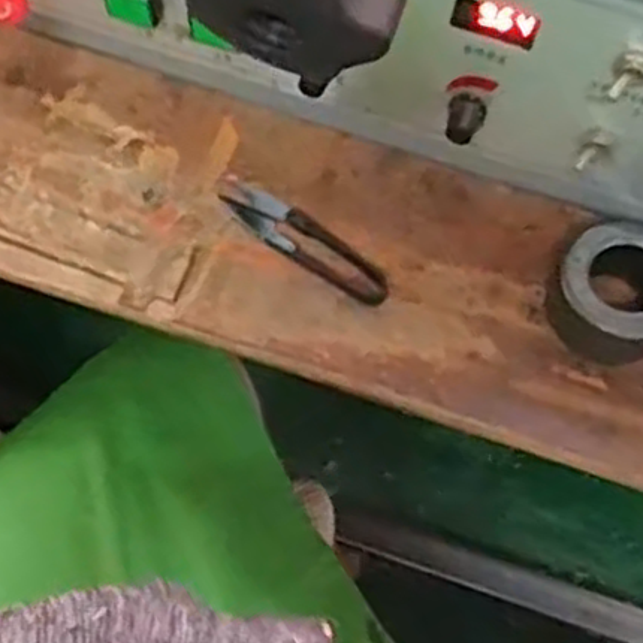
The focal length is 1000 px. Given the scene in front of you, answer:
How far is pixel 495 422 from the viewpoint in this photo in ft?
1.586

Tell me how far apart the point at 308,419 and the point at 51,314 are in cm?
30.7

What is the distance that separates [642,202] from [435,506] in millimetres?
681

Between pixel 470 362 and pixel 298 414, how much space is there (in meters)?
0.656

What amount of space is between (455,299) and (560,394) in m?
0.070

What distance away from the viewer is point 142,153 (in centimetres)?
53.2

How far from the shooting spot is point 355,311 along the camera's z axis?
498 millimetres

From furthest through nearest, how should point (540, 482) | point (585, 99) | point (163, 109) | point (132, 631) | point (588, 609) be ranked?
point (540, 482)
point (588, 609)
point (163, 109)
point (585, 99)
point (132, 631)

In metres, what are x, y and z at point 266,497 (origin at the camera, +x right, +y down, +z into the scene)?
(-0.035, 0.112, 0.624)

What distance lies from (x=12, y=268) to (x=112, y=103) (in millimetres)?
106

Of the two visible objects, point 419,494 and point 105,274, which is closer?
point 105,274

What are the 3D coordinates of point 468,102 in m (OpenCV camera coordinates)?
(0.065, -0.096, 0.450)

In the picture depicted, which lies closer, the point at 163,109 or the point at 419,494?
the point at 163,109

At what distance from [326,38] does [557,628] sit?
34.74 inches

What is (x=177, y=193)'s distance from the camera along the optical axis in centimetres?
52.1

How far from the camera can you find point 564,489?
1.133 m

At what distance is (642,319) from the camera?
18.35 inches

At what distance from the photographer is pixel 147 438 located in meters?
0.577

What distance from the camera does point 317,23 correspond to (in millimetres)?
284

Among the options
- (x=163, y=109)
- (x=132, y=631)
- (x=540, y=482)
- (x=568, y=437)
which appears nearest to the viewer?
(x=132, y=631)

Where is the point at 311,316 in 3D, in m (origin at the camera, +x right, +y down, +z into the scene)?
(-0.005, -0.002, 0.491)

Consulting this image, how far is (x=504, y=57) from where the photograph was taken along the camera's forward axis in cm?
42.7

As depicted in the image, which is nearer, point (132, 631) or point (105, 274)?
point (132, 631)
